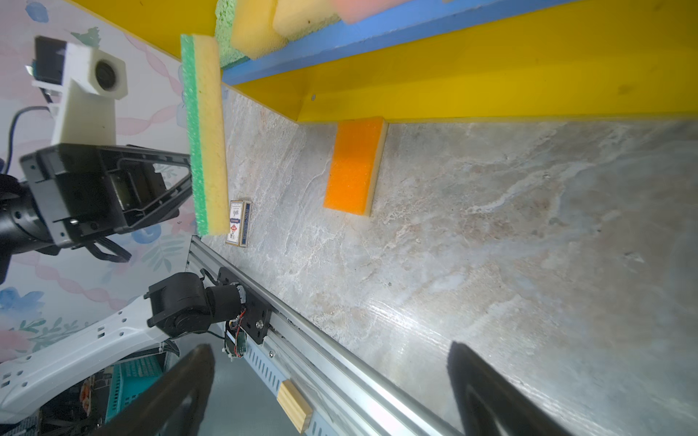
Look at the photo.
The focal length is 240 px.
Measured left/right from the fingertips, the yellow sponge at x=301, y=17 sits 1.9 centimeters to the left.
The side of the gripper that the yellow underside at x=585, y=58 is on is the right.
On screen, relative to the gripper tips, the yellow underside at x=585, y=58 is higher.
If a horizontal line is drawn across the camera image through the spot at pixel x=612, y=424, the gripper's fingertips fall above it.
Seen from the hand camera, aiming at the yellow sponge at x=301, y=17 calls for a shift up.
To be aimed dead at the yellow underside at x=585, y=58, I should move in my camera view up.
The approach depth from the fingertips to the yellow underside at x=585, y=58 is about 15.7 centimeters.
